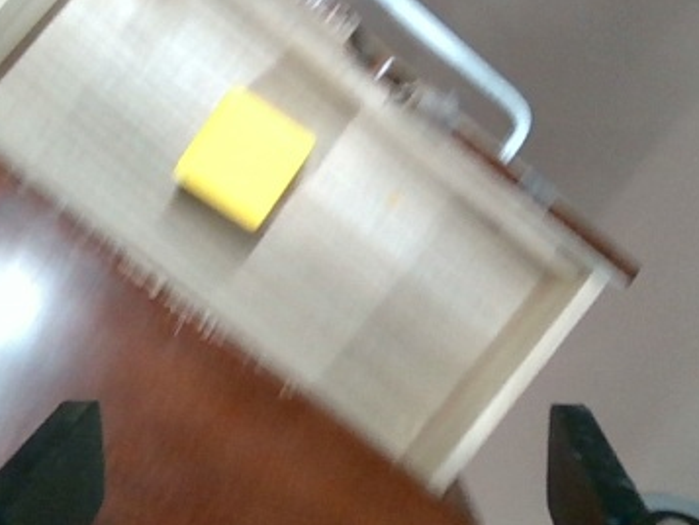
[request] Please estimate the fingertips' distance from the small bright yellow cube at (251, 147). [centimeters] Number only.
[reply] 23.3
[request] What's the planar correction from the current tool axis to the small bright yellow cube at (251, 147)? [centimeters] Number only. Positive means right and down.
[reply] (-5.1, -4.8)
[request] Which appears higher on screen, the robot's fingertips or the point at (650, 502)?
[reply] the robot's fingertips
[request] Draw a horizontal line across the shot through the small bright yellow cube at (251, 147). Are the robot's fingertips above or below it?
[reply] below
